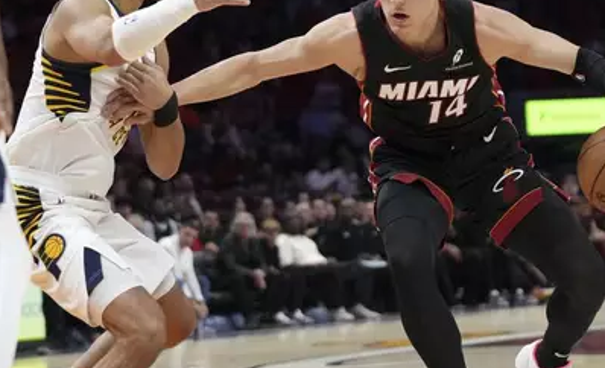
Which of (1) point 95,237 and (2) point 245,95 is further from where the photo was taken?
(2) point 245,95

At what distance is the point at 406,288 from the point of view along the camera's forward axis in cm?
555

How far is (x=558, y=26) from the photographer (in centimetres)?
2762

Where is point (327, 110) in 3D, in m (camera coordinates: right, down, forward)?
(0.39, -1.15, 25.31)

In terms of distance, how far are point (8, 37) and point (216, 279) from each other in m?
6.59

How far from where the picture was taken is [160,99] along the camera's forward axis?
17.6 ft

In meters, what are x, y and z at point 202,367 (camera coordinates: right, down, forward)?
(-0.76, 1.40, 12.42)

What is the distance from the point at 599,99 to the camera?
25.9 m

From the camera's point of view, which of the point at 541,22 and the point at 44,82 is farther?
the point at 541,22

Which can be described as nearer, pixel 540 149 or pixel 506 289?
pixel 506 289

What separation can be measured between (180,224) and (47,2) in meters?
7.17

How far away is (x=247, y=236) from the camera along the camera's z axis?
723 inches

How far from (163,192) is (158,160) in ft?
49.8

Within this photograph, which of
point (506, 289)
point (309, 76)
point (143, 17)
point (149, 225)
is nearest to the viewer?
point (143, 17)

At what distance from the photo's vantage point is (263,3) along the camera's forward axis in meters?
25.9

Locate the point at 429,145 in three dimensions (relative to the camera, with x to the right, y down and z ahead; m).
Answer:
(0.47, -0.14, 6.02)

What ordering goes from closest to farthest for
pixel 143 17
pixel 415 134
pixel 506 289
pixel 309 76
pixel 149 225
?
1. pixel 143 17
2. pixel 415 134
3. pixel 149 225
4. pixel 506 289
5. pixel 309 76

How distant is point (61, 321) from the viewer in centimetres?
1593

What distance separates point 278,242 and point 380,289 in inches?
68.1

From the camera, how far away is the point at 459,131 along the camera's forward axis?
19.7ft

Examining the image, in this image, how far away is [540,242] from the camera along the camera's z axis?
5.99 metres

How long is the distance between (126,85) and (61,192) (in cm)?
46

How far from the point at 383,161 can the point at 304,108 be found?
19247 mm
